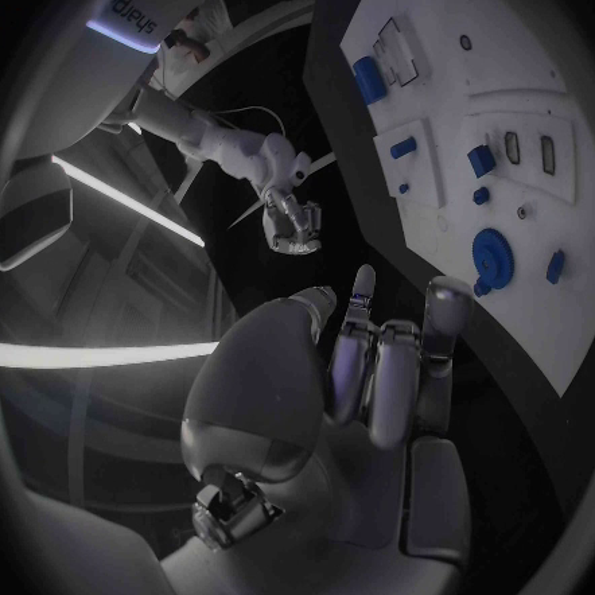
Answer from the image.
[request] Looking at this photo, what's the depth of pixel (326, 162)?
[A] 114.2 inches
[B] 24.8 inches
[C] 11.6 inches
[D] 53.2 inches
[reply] [D]
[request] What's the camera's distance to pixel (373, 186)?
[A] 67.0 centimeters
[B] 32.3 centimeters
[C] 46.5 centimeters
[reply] [C]
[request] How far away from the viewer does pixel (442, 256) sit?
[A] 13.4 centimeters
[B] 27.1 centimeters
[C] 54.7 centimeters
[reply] [B]
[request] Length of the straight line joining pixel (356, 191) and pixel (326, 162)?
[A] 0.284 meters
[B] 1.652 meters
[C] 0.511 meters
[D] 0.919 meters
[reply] [D]
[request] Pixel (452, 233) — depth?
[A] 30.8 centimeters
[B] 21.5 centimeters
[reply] [B]
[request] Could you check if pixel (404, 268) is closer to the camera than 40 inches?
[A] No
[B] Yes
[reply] [B]
